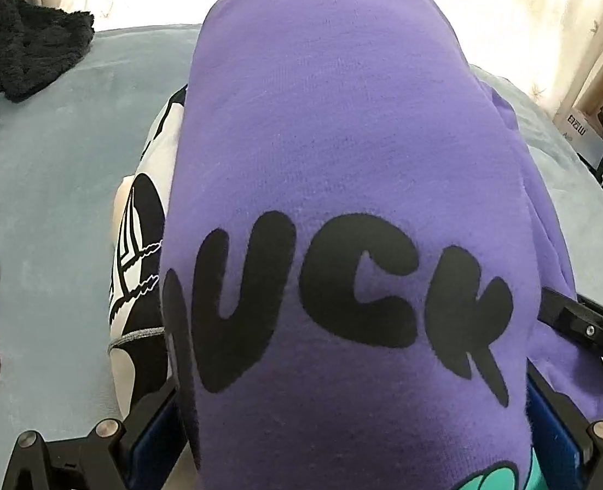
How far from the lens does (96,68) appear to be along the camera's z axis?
0.59 m

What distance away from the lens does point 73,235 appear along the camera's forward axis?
0.37m

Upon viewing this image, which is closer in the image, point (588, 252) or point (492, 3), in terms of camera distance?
point (588, 252)

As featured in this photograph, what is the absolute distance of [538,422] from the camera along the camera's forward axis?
0.223 feet

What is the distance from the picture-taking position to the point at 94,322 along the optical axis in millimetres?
313

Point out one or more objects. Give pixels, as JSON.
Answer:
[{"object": "folded purple sweatshirt", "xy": [349, 174]}]

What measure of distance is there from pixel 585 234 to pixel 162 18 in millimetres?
1185

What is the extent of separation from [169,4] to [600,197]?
129.7 cm

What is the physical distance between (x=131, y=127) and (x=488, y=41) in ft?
3.65

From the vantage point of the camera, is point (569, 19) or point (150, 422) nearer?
point (150, 422)

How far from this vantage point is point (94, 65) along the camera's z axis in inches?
23.44

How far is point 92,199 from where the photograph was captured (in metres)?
0.40

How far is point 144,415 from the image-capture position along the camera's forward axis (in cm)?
7.5

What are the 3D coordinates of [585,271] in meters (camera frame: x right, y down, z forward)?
(0.547, 0.045, 0.483)

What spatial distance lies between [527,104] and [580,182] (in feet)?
1.12

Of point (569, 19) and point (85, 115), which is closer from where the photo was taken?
point (85, 115)

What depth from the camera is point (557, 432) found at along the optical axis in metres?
0.06

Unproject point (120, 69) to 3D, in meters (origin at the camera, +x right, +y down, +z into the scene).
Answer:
(-0.409, -0.381, 0.588)
